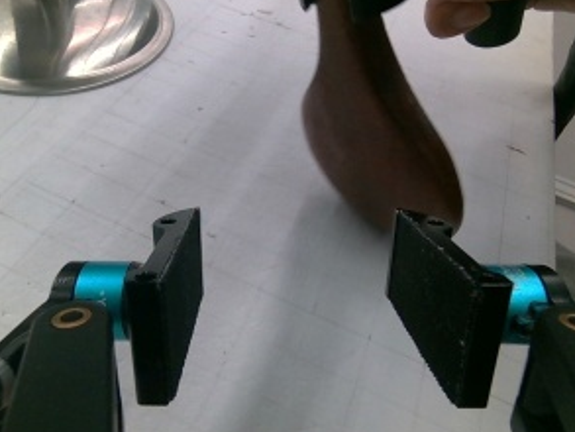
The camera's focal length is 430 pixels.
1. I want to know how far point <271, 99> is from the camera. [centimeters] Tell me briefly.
From where the picture was taken, point <271, 99> is about 25.8 centimeters away.
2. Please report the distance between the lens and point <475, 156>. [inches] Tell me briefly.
Seen from the camera, point <475, 156> lies at a depth of 10.2 inches.
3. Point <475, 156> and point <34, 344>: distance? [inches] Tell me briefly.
The vector from point <475, 156> to point <34, 344> has a length of 10.1 inches.
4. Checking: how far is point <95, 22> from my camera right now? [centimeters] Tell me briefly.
Point <95, 22> appears at a camera distance of 26.1 centimeters.
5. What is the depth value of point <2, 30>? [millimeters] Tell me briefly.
Point <2, 30> has a depth from the camera of 242 millimeters.
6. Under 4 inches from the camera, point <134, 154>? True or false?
False.
